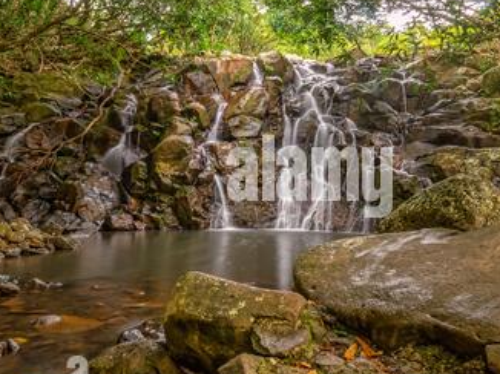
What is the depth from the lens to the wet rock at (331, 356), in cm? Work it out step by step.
Edge pixels: (313, 360), (345, 360)
Physical size across the line of sight ≈ 18.6 cm
Apparent size = 345 − 313 = 32 px
Focal length ≈ 470 px
Distance = focal length × physical size ÷ apparent size = 470 × 18.6 ÷ 32 = 273.2 cm
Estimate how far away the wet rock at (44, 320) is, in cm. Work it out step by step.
Edge pixels: (30, 322), (62, 318)
Physical size across the line of sight ≈ 34.2 cm
Apparent size = √((62 − 30)² + (322 − 318)²) = 32 px
Distance = focal length × physical size ÷ apparent size = 470 × 34.2 ÷ 32 = 502.3 cm
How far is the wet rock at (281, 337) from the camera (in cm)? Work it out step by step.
Edge pixels: (251, 334), (311, 343)
Physical size across the line of sight ≈ 36.3 cm
Apparent size = √((311 − 251)² + (343 − 334)²) = 61 px
Distance = focal length × physical size ÷ apparent size = 470 × 36.3 ÷ 61 = 279.7 cm
